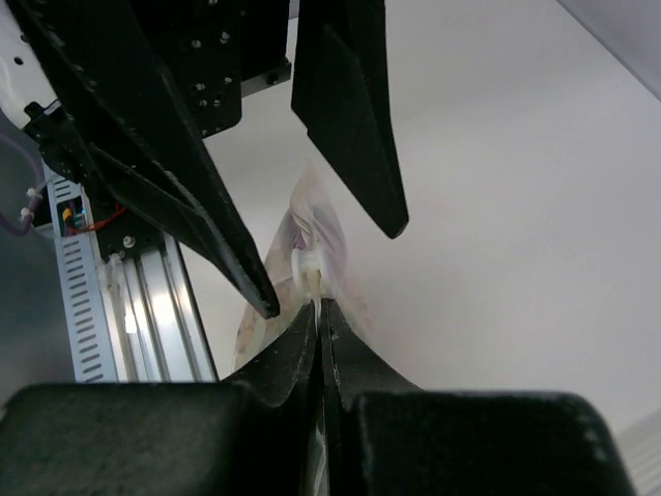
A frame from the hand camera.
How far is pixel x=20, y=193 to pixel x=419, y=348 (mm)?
511mm
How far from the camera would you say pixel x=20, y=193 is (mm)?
496mm
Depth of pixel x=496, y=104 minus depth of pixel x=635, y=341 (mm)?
150mm
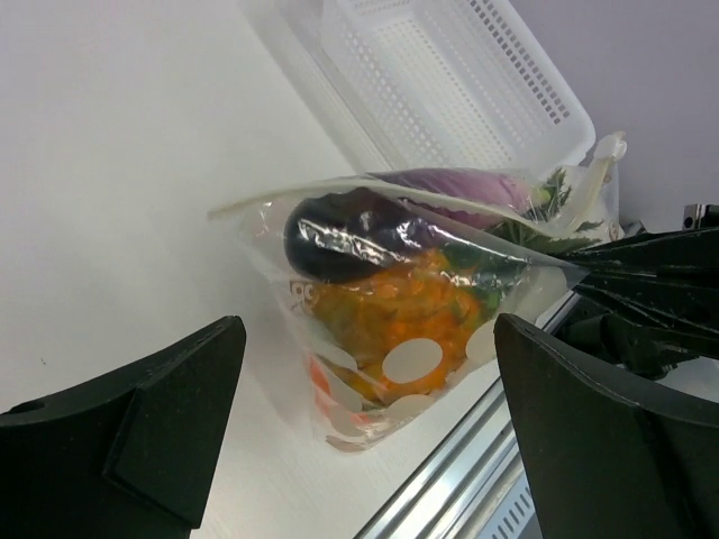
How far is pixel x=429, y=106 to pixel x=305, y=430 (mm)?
447mm
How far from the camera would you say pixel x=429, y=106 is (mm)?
601mm
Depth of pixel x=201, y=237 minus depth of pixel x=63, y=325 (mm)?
69mm
